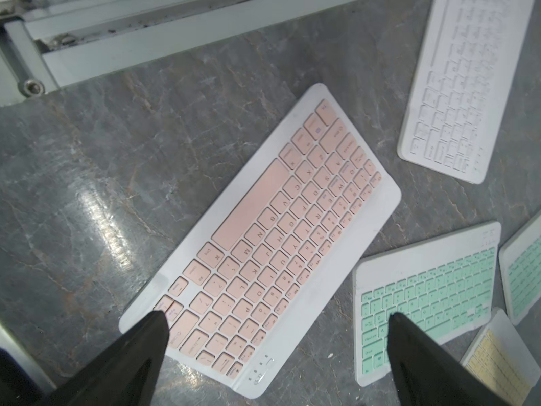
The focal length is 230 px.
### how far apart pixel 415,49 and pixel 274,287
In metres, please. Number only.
0.259

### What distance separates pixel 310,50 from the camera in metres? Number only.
0.188

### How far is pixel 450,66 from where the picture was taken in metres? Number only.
0.236

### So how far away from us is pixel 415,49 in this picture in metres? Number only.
0.222

